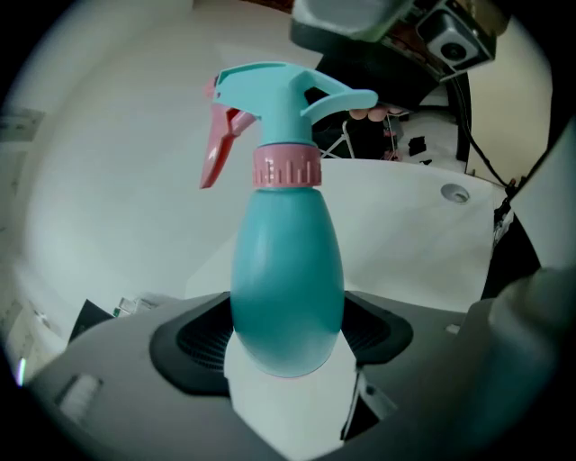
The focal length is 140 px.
Query: Is point (353, 207) at less than 10 cm from the camera? (yes/no)
Result: No.
Query: Which object has the greater depth, point (346, 167) or point (314, 316)? Use a full sentence.
Result: Of point (346, 167) and point (314, 316), the more remote from the camera is point (346, 167).
Query: Point (168, 206) or point (382, 245), which one's closer? Use a full sentence.
Result: Point (382, 245) and point (168, 206) differ in depth, and the closer of them is point (382, 245).
